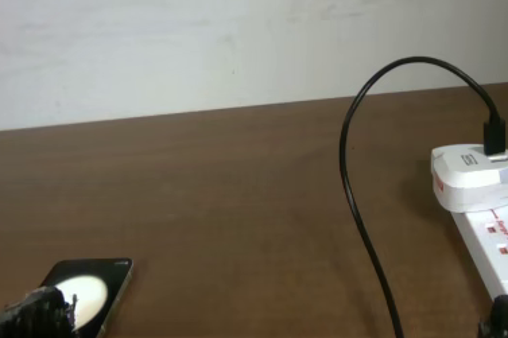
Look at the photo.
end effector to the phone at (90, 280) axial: 7.8 inches
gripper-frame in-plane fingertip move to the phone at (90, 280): 5.9 inches to the left; 6.4 inches down
